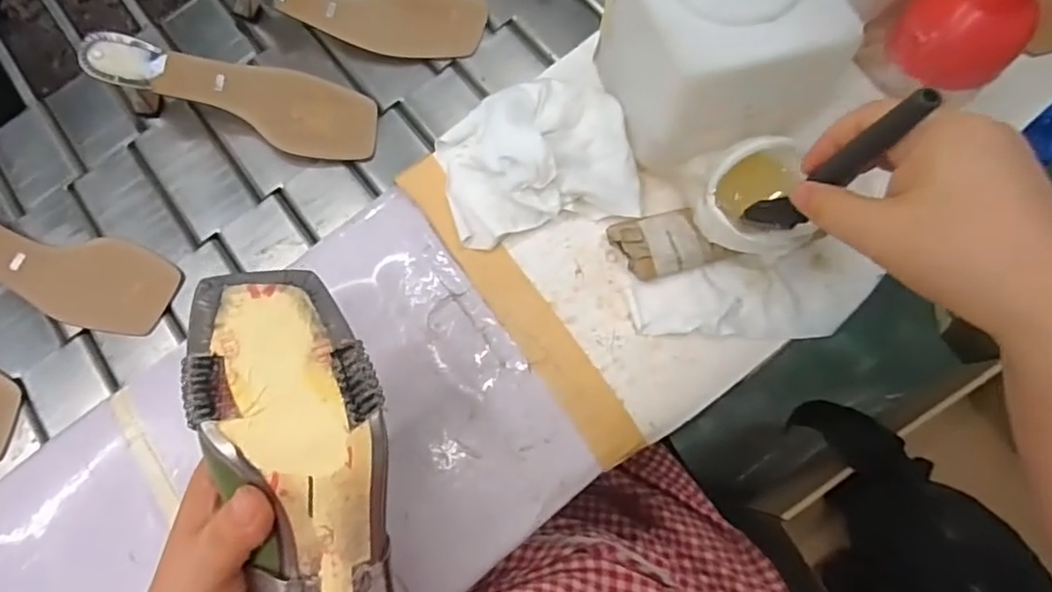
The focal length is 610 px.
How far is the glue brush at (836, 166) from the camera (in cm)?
31.5
